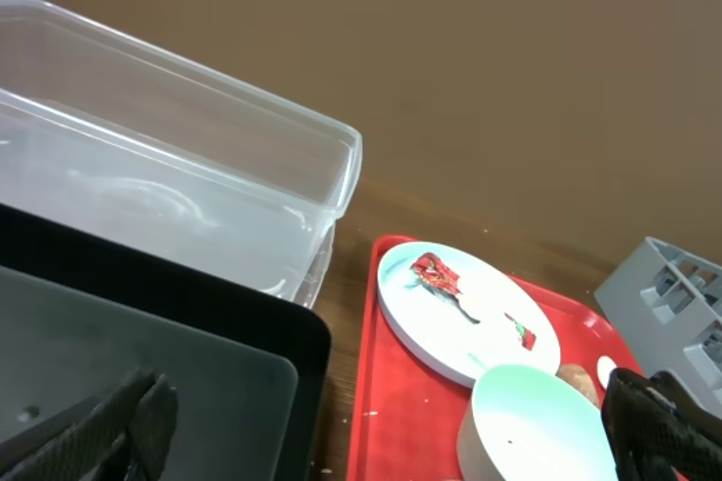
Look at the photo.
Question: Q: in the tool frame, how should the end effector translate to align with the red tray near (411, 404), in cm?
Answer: 1.6 cm right / 17.6 cm down

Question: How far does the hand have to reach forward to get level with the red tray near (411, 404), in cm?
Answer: 16.1 cm

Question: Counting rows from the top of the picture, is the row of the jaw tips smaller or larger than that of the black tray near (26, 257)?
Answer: Larger

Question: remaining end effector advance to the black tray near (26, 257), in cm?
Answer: 16.9 cm

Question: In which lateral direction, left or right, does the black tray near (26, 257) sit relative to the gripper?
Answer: Left

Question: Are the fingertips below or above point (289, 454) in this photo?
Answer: Above

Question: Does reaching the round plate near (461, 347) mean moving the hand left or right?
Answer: Right

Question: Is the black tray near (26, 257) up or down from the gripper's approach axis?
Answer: Down

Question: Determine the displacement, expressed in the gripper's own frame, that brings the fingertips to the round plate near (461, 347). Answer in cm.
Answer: 6.0 cm right / 17.9 cm down / 22.6 cm forward

